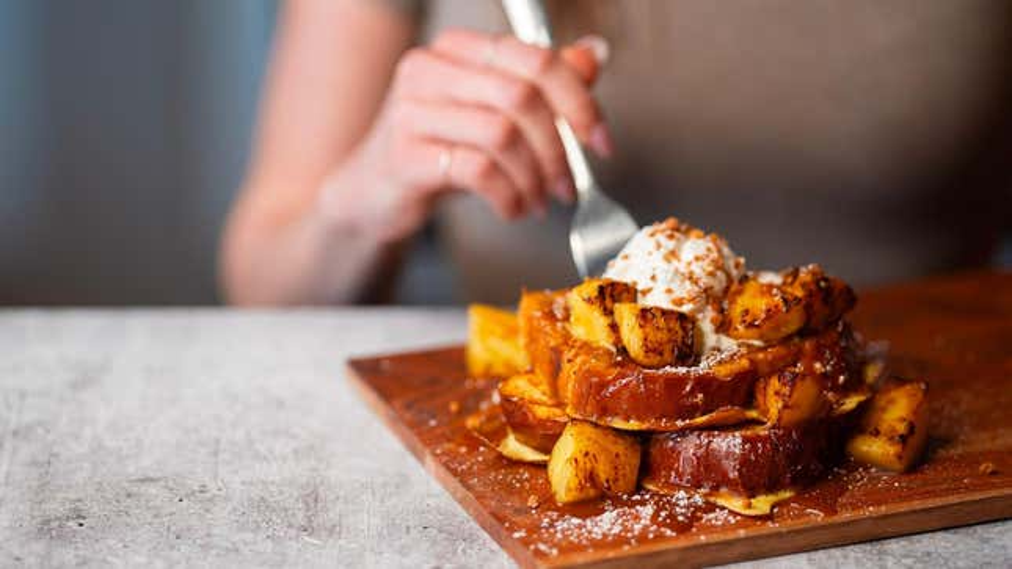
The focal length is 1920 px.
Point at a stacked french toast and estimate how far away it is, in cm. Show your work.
Position in the image: (691, 380)
Endpoints: (468, 364), (926, 395)
Size in pixels = sqrt((926 - 468)^2 + (395 - 364)^2) = 459 px
Actual size ≈ 16.2 cm
Distance from the camera = focal length * actual size / size in pixels = 1920 * 16.2 / 459 = 67.8 cm
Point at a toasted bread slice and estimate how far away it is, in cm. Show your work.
Position in the image: (672, 386)
Endpoints: (562, 398), (844, 358)
Size in pixels = sqrt((844 - 562)^2 + (398 - 358)^2) = 285 px
Actual size ≈ 9.9 cm
Distance from the camera = focal length * actual size / size in pixels = 1920 * 9.9 / 285 = 66.7 cm
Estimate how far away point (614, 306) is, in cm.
68.1
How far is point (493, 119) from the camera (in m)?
0.875
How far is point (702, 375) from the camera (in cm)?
66.2
